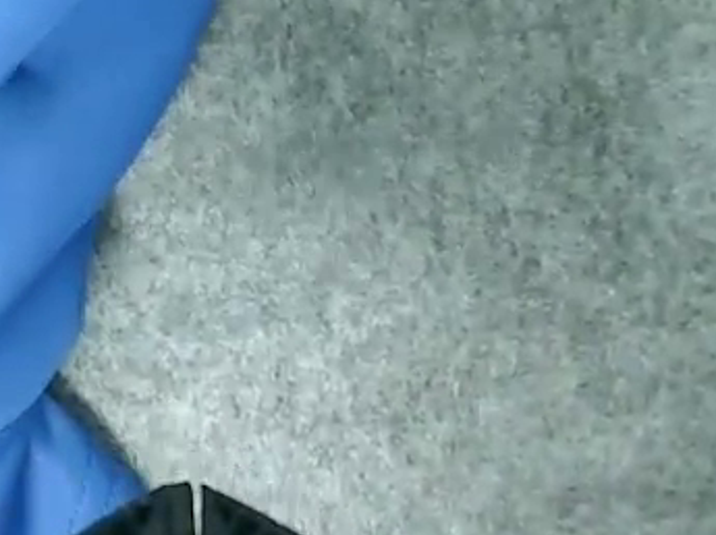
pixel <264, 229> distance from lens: 19 centimetres.
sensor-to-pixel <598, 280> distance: 20 centimetres.
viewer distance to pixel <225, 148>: 19 centimetres.
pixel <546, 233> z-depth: 19 centimetres.
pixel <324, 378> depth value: 19 centimetres.
